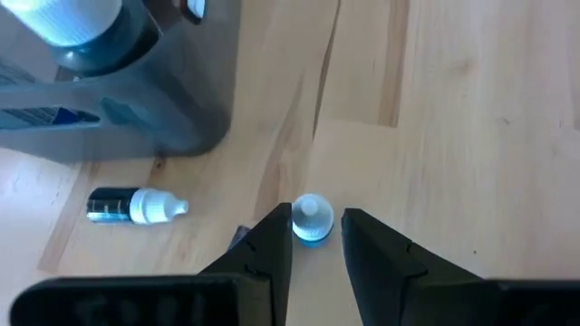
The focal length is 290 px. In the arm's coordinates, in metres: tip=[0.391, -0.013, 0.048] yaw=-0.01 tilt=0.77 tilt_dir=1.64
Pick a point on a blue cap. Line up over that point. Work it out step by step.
Blue cap: pixel (312, 220)
Going straight down, the gripper lands at: (319, 219)
Error right in the picture ≈ -0.003 m
Error up in the picture ≈ 0.000 m
Picture right, in the arm's axes = (cos(yaw), sin(yaw)) = (cos(-0.01), sin(-0.01)) = (1.000, -0.010)
Picture up, in the arm's axes = (-sin(yaw), cos(yaw)) = (0.010, 1.000)
Move = error right × picture right + error up × picture up = -0.003 × (1.000, -0.010) + 0.000 × (0.010, 1.000) = (-0.003, 0.000) m
Goal = tip + move = (0.391, -0.013) + (-0.003, 0.000) = (0.388, -0.013) m
Length of the move = √((-0.003)² + 0.000²) = 0.003 m
Lined up before the move (within 0.02 m)? 0.003 < 0.02, so yes
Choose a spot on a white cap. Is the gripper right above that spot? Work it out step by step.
White cap: pixel (136, 207)
Going straight down, the gripper lands at: (319, 219)
Error right in the picture ≈ -0.083 m
Error up in the picture ≈ 0.009 m
Picture right, in the arm's axes = (cos(yaw), sin(yaw)) = (cos(-0.01), sin(-0.01)) = (1.000, -0.010)
Picture up, in the arm's axes = (-sin(yaw), cos(yaw)) = (0.010, 1.000)
Move = error right × picture right + error up × picture up = -0.083 × (1.000, -0.010) + 0.009 × (0.010, 1.000) = (-0.083, 0.010) m
Goal = tip + move = (0.391, -0.013) + (-0.083, 0.010) = (0.308, -0.003) m
Length of the move = √((-0.083)² + 0.010²) = 0.084 m
Lined up (within 0.02 m)? 0.084 ≥ 0.02, so no
